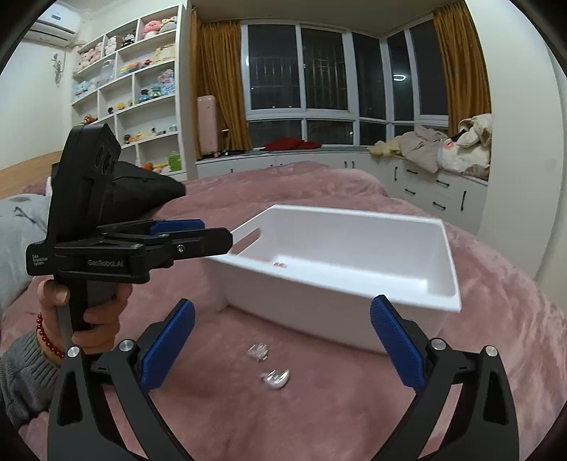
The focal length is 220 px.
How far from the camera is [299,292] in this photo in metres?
0.204

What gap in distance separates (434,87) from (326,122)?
4.460ft

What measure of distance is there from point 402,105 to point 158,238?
114.03 inches

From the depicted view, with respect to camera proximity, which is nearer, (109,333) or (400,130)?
(109,333)

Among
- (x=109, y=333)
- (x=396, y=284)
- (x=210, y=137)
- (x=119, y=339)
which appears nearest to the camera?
(x=109, y=333)

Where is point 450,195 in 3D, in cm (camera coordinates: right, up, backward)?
(112.0, 26.9, -112.4)

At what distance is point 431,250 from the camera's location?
26.3 centimetres

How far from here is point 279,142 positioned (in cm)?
205.0

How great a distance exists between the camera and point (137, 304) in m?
0.286

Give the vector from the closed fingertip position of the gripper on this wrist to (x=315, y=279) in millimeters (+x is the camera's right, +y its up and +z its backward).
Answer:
(27, -1, -57)

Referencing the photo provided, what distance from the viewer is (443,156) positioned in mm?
1091

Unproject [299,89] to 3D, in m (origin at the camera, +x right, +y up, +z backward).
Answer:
(0.183, 1.656, -2.066)

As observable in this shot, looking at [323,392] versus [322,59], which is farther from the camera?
[322,59]

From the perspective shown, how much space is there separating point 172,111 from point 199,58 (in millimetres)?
842

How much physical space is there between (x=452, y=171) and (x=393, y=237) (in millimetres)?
1290

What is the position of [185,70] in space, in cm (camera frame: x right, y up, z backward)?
(-77.0, 130.5, -121.1)

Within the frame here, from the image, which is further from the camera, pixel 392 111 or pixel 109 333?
pixel 392 111

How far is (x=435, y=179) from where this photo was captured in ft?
4.076

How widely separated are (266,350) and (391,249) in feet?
0.738

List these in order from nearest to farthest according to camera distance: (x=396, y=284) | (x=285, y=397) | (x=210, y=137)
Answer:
1. (x=285, y=397)
2. (x=396, y=284)
3. (x=210, y=137)

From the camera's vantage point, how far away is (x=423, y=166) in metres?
1.273

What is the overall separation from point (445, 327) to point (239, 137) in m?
2.221

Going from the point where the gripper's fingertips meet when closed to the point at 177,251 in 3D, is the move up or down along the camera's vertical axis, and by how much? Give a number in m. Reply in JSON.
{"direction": "up", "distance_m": 0.027}

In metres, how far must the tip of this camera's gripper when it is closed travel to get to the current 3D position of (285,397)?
0.123

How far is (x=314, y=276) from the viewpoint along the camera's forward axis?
0.190 meters

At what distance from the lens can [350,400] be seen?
153 mm

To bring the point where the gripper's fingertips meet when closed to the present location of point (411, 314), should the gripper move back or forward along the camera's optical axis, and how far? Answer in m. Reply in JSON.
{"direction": "forward", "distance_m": 0.022}
